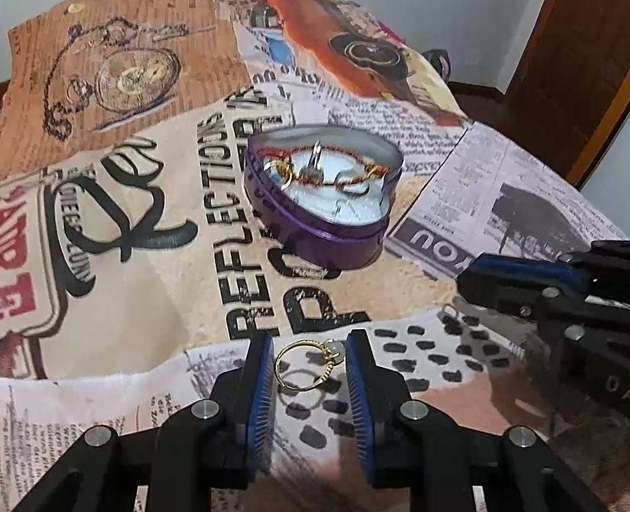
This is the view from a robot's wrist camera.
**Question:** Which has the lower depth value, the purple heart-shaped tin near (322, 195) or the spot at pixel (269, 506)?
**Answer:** the spot at pixel (269, 506)

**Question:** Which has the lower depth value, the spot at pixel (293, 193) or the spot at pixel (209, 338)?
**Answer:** the spot at pixel (209, 338)

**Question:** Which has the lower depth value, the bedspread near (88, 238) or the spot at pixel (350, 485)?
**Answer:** the spot at pixel (350, 485)

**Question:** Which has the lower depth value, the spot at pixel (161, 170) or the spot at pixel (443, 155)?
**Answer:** the spot at pixel (161, 170)

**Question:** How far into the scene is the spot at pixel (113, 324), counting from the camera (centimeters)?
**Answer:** 15.6 cm

